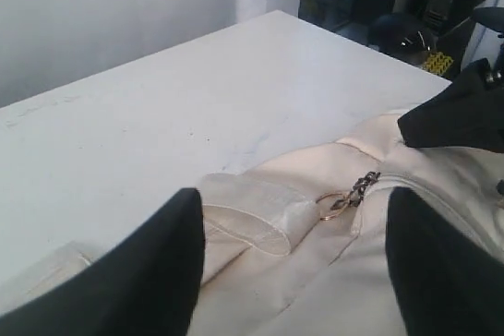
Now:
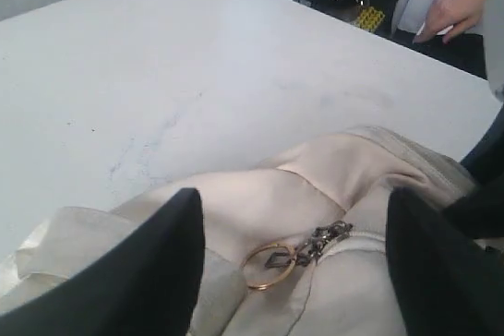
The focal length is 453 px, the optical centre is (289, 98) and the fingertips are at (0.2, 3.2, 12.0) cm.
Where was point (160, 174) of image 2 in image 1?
[257, 163]
